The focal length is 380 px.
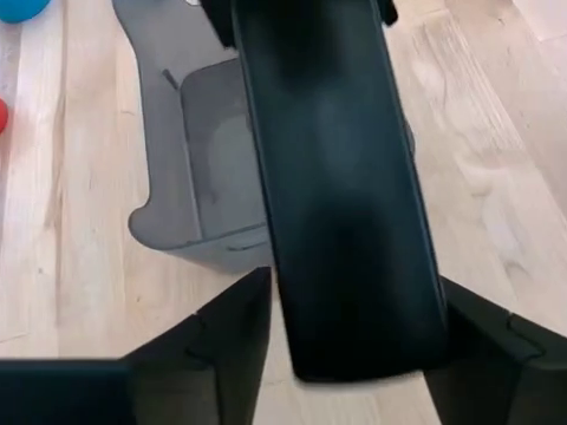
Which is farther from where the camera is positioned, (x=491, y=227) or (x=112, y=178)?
(x=112, y=178)

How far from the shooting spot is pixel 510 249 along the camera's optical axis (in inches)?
8.78

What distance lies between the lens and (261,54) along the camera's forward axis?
0.246 ft

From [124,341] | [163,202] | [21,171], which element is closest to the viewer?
[163,202]

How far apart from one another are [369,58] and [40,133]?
0.34m

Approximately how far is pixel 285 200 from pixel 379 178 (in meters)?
0.02

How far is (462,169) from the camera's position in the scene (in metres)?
0.25

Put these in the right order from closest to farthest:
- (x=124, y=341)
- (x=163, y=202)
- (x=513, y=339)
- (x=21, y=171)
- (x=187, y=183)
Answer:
(x=513, y=339) → (x=163, y=202) → (x=124, y=341) → (x=187, y=183) → (x=21, y=171)

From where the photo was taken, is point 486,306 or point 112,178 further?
point 112,178

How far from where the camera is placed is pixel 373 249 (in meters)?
0.07

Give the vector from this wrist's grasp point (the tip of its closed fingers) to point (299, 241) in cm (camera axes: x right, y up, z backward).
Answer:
(-1.2, 1.4, 3.8)

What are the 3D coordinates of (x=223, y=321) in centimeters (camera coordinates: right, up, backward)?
(-1.1, -2.0, -7.1)

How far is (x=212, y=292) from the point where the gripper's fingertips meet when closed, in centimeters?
15.3

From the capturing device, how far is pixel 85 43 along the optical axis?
358 millimetres

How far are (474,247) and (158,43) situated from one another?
0.26 metres

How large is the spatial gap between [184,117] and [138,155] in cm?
4.6

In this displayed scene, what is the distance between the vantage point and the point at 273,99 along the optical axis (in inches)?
2.90

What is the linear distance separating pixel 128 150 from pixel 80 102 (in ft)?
0.25

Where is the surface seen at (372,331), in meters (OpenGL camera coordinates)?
(0.016, -0.021, -0.068)

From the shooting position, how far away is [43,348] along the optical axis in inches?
9.85

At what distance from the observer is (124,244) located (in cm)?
27.0

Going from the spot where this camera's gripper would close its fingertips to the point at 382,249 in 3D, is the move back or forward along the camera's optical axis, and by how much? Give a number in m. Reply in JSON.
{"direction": "back", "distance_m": 0.040}

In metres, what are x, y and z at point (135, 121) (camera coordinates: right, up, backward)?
(-0.119, 0.074, -0.311)

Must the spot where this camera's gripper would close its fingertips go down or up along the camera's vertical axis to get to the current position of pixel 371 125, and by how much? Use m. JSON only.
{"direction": "up", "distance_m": 0.036}

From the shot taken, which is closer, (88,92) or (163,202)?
(163,202)

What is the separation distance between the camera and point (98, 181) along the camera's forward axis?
29.5 centimetres

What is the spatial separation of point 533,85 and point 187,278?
27.4 centimetres
